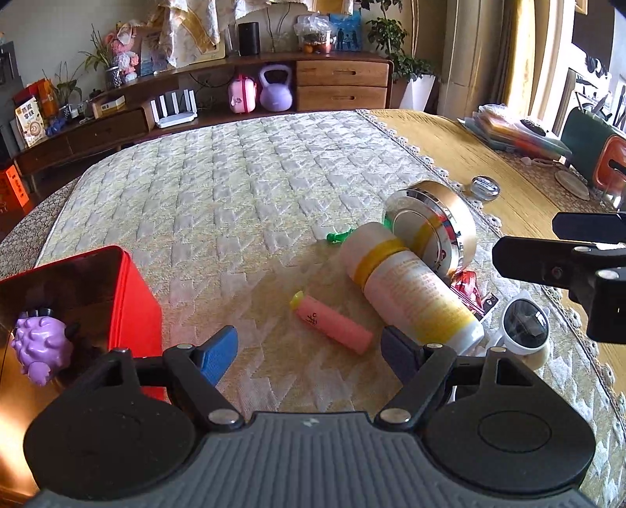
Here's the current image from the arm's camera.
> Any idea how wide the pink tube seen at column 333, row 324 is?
approx. 1.7 cm
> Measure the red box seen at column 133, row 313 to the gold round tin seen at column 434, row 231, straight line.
approx. 19.4 cm
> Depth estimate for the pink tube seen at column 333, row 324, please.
approx. 18.2 cm
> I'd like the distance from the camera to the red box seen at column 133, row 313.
approx. 14.9 cm
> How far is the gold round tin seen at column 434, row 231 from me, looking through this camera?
approx. 17.8 cm
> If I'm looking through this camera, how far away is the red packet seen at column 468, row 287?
approx. 18.5 cm
